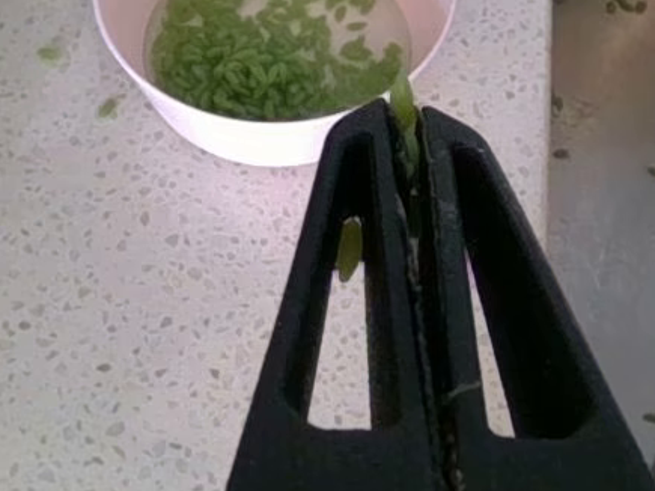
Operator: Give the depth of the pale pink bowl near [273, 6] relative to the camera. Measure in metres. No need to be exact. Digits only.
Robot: 0.35
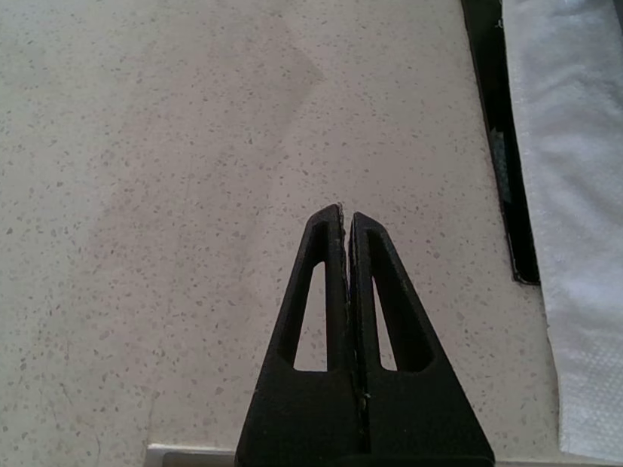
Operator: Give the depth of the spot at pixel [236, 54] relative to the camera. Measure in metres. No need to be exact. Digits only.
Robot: 0.40
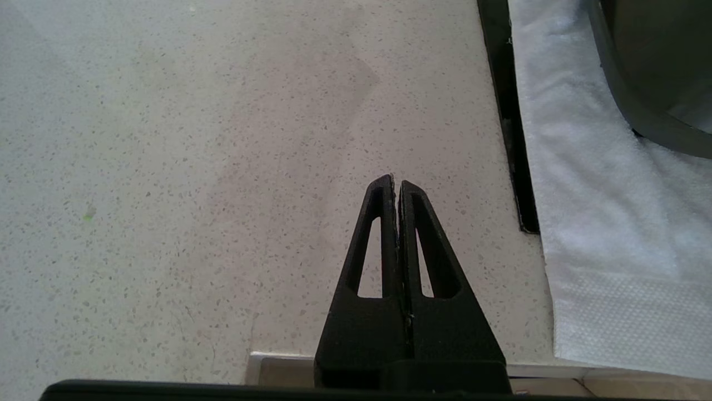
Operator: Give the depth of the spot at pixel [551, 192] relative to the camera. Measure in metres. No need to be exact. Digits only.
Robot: 0.32
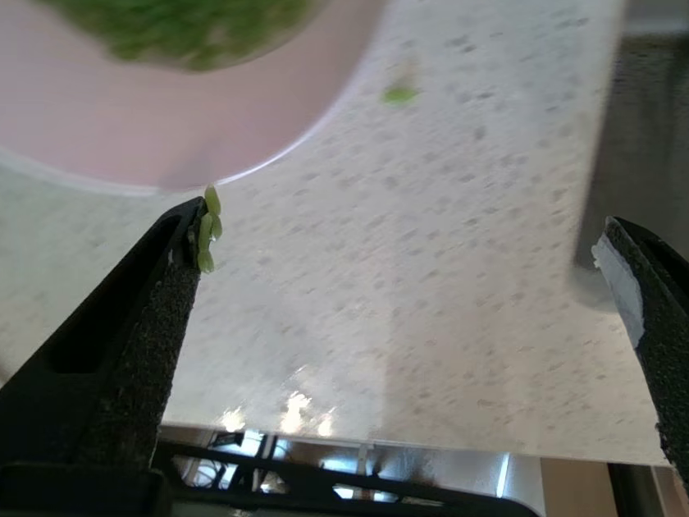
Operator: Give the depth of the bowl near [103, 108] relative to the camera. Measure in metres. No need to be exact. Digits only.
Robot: 0.14
